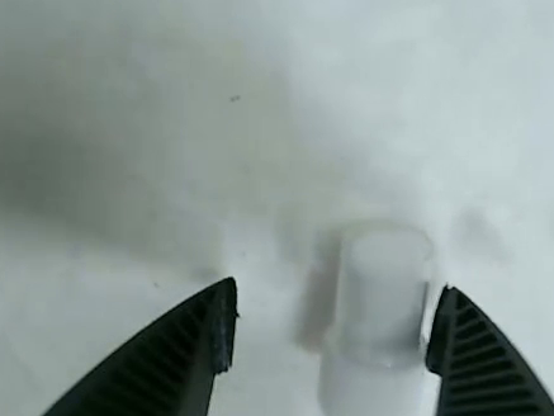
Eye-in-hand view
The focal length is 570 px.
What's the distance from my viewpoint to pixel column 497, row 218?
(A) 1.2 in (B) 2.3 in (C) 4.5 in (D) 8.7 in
(C) 4.5 in

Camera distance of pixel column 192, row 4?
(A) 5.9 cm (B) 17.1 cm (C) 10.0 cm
(C) 10.0 cm

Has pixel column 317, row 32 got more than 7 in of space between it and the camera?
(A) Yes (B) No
(B) No

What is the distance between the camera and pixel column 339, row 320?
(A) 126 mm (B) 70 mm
(A) 126 mm

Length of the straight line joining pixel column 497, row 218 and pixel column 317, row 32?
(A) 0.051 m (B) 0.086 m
(A) 0.051 m

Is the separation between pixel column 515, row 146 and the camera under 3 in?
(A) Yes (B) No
(B) No

